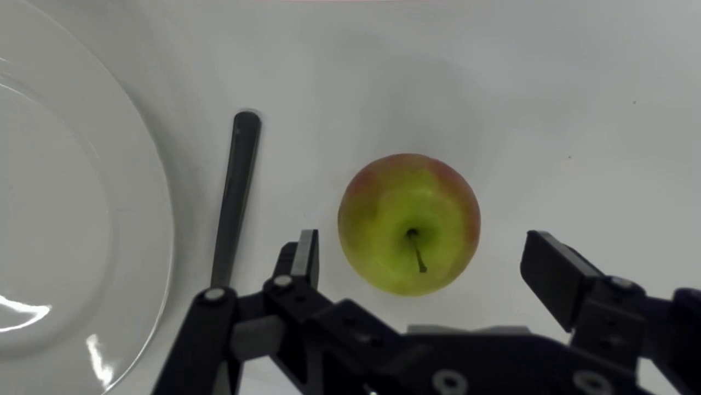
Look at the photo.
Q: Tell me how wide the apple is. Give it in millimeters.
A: It measures about 64 mm.
